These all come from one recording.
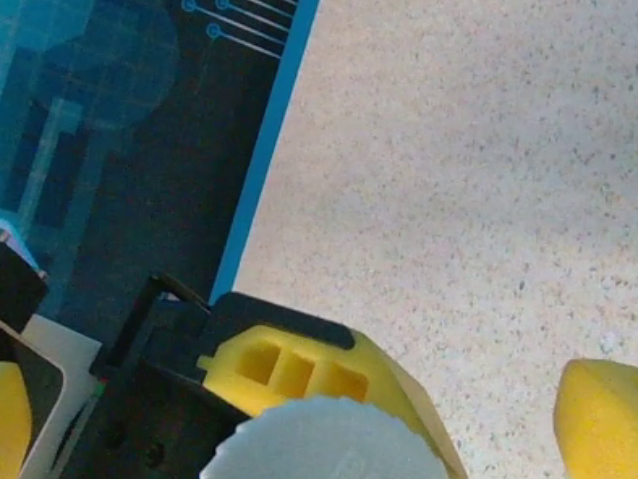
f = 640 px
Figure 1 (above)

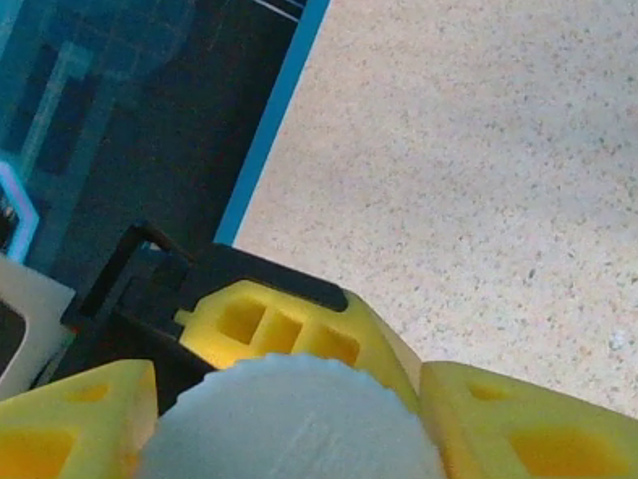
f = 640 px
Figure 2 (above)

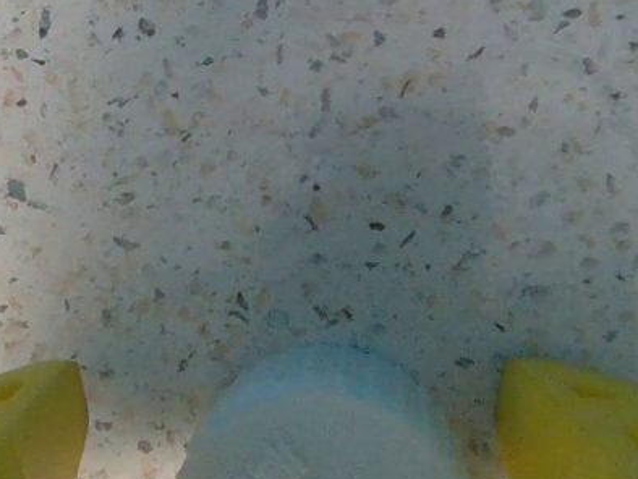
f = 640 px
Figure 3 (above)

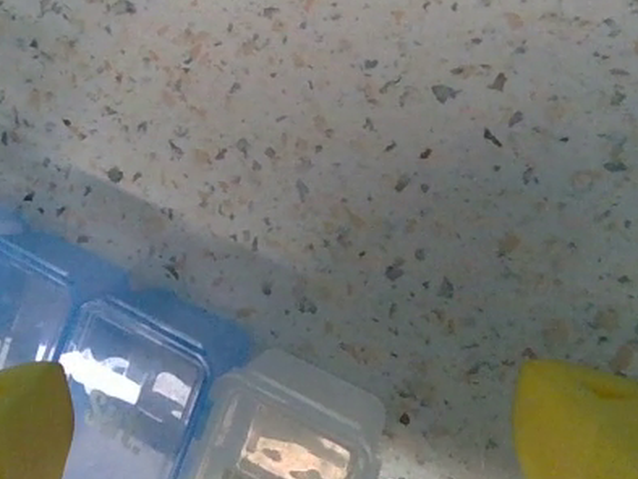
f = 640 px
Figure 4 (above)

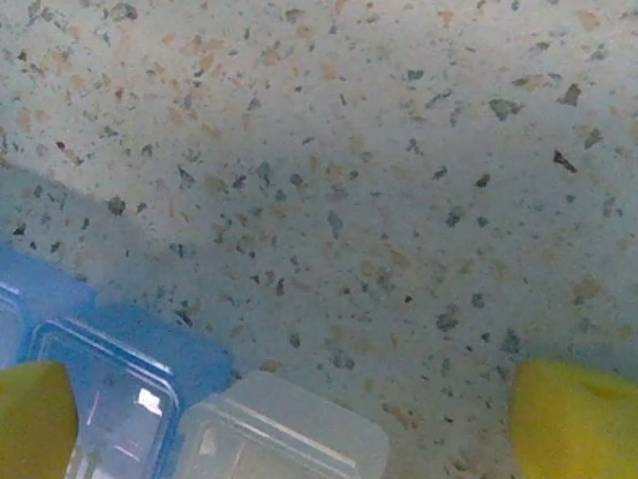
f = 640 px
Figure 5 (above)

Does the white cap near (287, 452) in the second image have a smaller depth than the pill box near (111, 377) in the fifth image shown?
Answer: yep
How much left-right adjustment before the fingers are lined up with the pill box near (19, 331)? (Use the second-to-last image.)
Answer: left by 2.0 inches
